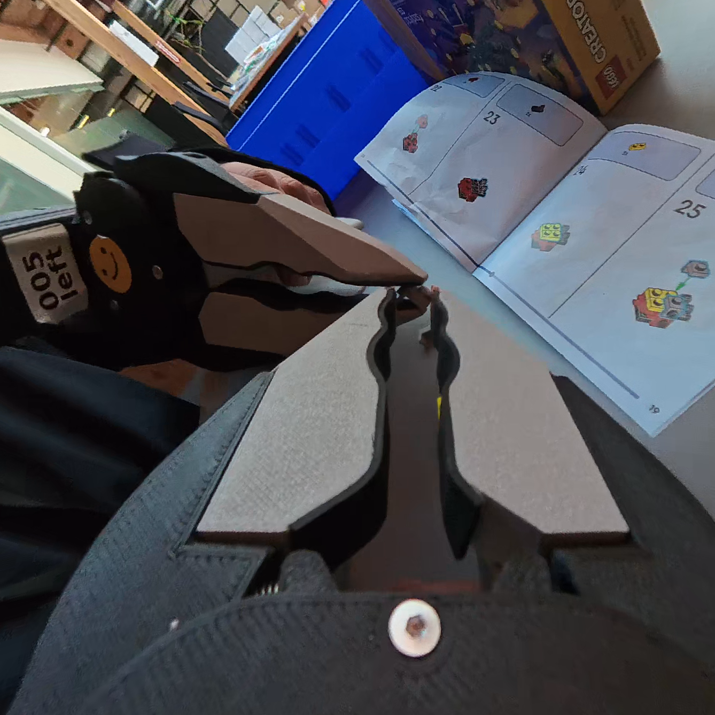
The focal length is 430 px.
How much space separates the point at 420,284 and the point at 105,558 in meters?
0.109

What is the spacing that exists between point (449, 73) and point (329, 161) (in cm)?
15.5

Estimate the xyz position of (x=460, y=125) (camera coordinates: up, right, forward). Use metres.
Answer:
(0.145, 0.065, 0.251)

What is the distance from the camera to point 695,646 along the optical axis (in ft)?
0.161

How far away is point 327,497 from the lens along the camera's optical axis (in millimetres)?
71

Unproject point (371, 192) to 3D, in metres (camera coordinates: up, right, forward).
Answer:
(0.160, 0.016, 0.402)

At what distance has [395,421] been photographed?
0.227m

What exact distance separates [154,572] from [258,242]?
12.0 centimetres

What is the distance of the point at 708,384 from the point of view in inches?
4.84

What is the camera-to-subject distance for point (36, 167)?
3.990 metres

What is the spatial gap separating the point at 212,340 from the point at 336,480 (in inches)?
5.49

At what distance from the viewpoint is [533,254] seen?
0.195m

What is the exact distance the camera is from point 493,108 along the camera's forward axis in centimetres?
23.8

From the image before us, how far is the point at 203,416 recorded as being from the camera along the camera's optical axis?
437 millimetres

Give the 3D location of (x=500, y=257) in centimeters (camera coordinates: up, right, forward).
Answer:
(5.4, 7.6, 21.5)

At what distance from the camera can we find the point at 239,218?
16.0cm

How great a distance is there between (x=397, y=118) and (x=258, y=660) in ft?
1.017
